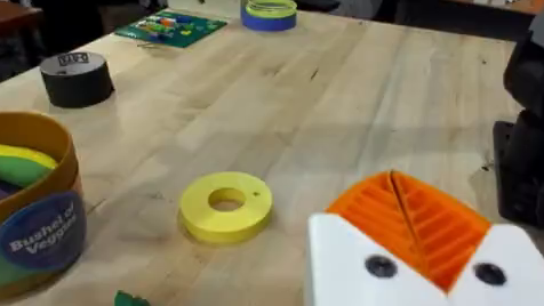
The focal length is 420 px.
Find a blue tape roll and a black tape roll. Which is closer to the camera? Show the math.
Blue tape roll: at (258, 24), depth ~ 85.9 cm
Black tape roll: at (76, 72), depth ~ 56.0 cm
Comparison: 56.0 < 85.9
Closer to the camera: black tape roll
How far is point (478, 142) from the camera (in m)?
0.537
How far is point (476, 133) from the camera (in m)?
0.555
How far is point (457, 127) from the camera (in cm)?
56.7
